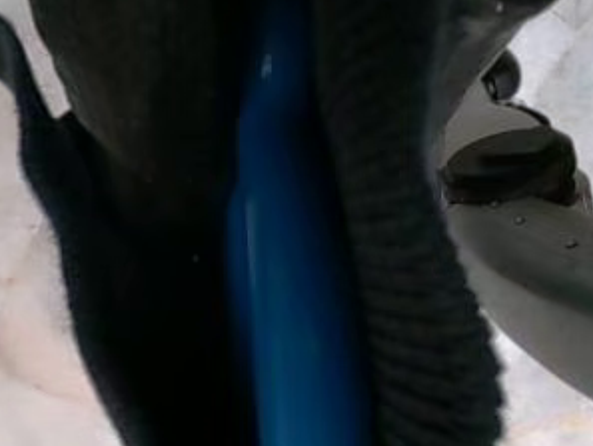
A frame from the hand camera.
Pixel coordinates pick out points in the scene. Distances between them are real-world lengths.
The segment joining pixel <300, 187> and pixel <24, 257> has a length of 837 mm.
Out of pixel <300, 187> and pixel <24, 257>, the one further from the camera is pixel <24, 257>.
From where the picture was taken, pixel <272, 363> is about 74 mm away.
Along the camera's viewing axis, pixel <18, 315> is 882 mm out.
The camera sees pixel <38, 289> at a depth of 871 mm.
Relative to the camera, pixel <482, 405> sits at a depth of 68 mm.
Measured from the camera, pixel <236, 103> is 81 mm away.
